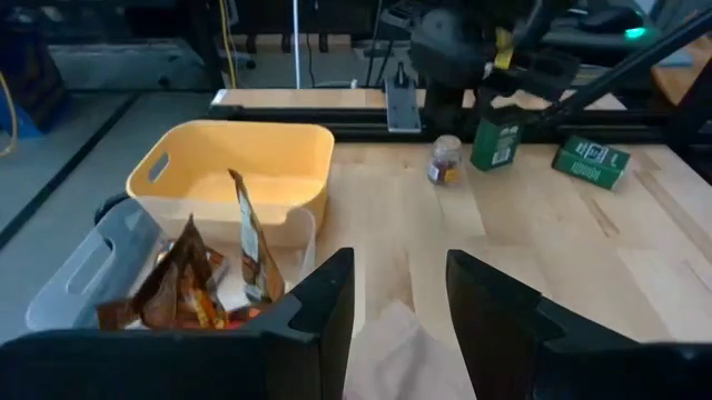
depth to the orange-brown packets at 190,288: 10.5 inches
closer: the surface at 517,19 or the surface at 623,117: the surface at 517,19
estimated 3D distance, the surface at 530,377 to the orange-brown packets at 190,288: 10.2 inches
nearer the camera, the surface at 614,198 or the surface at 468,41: the surface at 468,41
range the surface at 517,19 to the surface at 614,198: 13.1 inches
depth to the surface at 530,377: 2.4 inches
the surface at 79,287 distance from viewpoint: 12.0 inches
